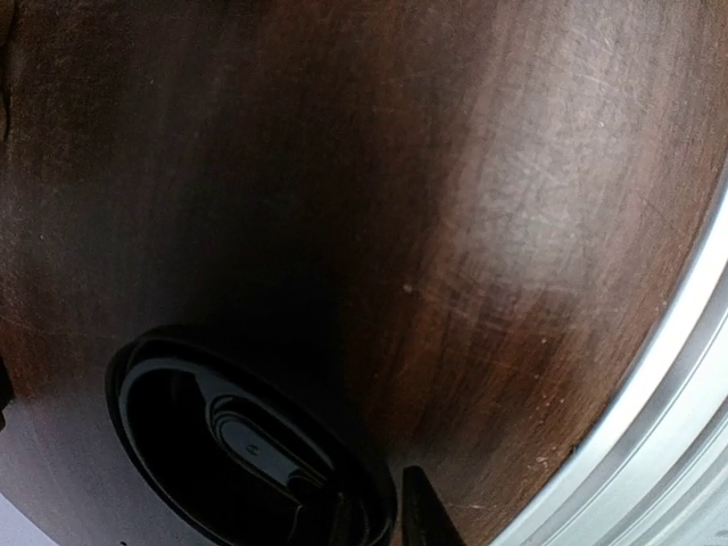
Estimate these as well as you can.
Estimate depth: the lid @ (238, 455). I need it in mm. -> 101
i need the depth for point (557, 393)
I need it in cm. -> 8.6
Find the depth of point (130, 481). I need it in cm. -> 14.4
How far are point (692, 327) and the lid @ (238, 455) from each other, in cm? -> 12.9
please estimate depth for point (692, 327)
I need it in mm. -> 73
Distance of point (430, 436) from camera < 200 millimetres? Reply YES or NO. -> YES
